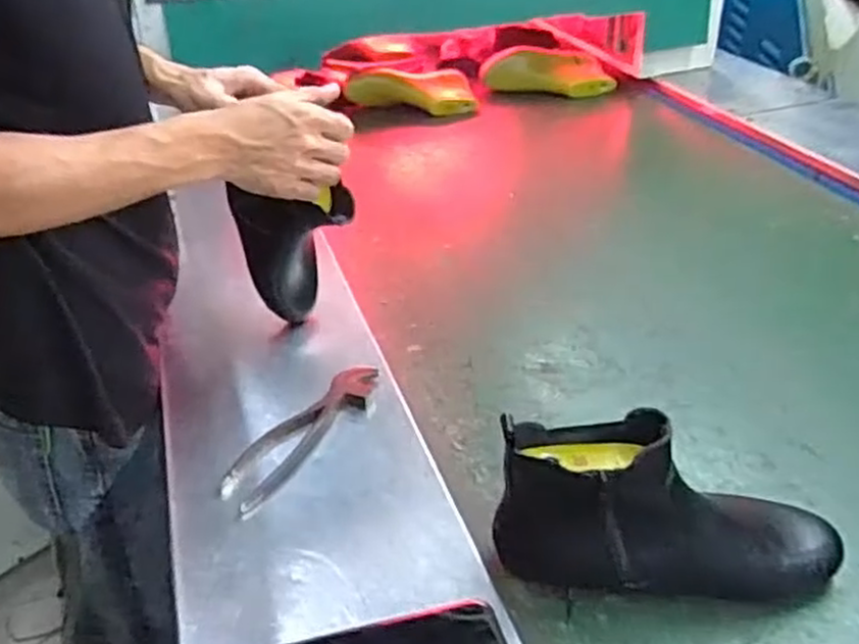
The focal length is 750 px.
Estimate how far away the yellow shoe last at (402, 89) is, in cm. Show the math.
Edge pixels: (342, 92), (474, 95)
Actual span ≈ 26.1 cm
Apparent span = √((474 - 342)² + (95 - 92)²) = 132 px
Distance from the camera = focal length · actual span / apparent span = 750 · 26.1 / 132 = 148.3 cm
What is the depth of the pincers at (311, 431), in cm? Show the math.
Edge pixels: (227, 498), (370, 366)
Actual span ≈ 18.1 cm
Apparent span = √((370 - 227)² + (498 - 366)²) = 195 px
Distance from the camera = focal length · actual span / apparent span = 750 · 18.1 / 195 = 69.6 cm
